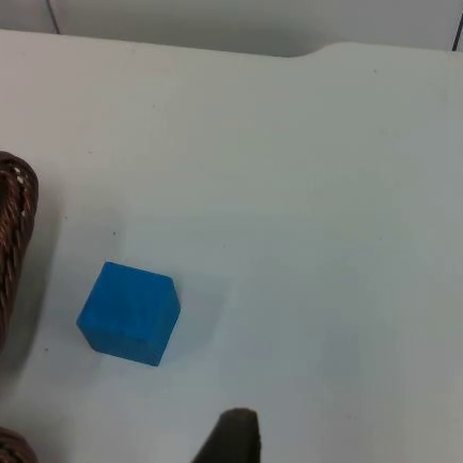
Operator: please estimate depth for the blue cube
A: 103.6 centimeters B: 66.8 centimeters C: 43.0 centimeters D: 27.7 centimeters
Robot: C
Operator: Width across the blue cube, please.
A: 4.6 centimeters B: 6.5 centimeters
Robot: B
